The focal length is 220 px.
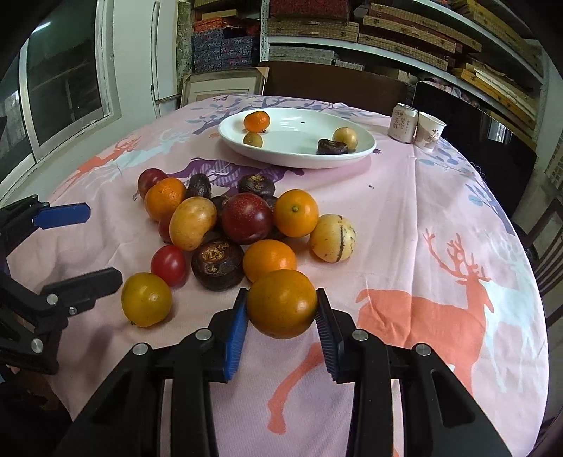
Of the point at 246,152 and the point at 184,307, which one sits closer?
the point at 184,307

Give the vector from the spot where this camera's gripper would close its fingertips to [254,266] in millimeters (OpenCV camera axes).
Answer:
(-20, -19, 13)

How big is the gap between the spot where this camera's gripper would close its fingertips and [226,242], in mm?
62

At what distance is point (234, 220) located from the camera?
5.85 inches

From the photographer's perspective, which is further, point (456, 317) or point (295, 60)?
point (295, 60)

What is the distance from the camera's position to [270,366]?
4.50 inches

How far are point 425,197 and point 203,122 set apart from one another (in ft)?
1.542

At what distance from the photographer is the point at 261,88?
41.69 inches

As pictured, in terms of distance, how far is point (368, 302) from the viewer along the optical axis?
0.147 metres

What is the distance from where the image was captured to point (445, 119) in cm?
76.7

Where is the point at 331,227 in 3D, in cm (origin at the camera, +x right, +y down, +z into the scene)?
(3.7, -0.9, 16.2)

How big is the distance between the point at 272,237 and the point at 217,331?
104mm

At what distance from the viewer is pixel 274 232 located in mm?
173

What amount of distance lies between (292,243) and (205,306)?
0.089 m

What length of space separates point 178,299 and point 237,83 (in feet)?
4.566

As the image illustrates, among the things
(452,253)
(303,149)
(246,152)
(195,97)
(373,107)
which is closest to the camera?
(452,253)

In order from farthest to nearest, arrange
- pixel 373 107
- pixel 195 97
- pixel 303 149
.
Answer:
pixel 195 97 > pixel 373 107 > pixel 303 149

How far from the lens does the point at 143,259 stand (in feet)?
0.538

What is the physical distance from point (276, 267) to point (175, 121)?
1.643 ft

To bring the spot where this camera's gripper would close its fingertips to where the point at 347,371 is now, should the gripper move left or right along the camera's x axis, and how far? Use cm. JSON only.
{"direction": "right", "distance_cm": 2.1}

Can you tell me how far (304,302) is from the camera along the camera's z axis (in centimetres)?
10.0

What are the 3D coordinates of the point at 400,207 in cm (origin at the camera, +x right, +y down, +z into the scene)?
(14.1, -3.8, 23.0)

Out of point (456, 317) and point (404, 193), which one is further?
point (404, 193)

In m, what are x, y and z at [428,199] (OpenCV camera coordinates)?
(0.200, -0.056, 0.247)

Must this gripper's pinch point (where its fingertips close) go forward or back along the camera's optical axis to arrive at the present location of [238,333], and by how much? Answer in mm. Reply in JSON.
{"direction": "back", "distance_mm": 44}

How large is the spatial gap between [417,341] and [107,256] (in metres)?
0.279

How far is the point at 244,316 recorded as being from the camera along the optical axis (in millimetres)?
101
